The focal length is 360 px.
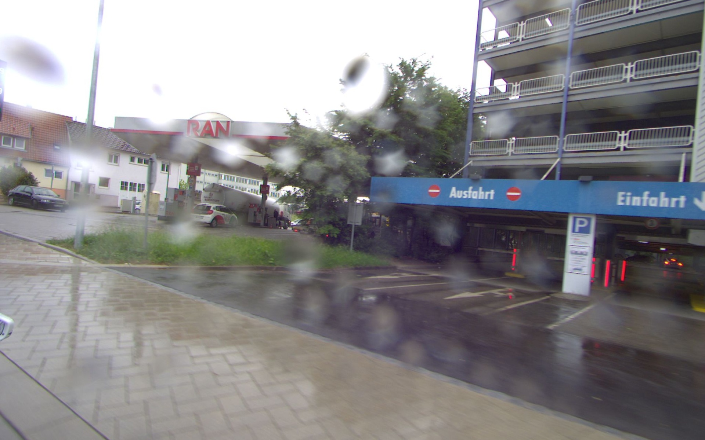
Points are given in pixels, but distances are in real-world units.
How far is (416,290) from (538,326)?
338cm

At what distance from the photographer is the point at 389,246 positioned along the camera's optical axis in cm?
2037

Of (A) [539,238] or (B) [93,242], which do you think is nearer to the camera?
(B) [93,242]

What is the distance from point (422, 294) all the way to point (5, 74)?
2438 cm

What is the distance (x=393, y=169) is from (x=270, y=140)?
632cm

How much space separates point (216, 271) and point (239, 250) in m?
1.50

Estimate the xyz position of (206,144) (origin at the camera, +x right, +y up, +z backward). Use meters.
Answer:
(-8.39, 4.69, -20.68)

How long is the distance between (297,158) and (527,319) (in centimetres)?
954

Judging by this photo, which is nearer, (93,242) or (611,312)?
(93,242)

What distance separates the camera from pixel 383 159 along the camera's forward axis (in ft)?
57.7

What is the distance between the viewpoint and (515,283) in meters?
14.4

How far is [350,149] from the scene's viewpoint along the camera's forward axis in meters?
14.8

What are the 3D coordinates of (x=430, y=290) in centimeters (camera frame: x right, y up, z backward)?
(211, -163, -1007)

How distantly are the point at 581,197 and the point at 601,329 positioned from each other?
17.4 feet

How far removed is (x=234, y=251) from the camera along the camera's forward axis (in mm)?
9727

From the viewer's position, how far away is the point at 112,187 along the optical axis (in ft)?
143

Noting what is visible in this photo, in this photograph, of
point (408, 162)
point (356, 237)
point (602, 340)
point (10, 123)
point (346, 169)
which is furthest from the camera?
point (10, 123)

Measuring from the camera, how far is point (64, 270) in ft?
22.1

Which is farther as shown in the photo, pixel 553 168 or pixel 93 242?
pixel 553 168

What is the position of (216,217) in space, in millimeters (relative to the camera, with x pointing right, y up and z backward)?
(-8685, 711, -22824)

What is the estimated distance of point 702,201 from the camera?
10093mm

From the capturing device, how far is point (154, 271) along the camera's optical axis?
7.78m

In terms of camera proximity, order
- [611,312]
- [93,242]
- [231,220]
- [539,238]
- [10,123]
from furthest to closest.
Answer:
[10,123] > [539,238] > [231,220] > [611,312] > [93,242]
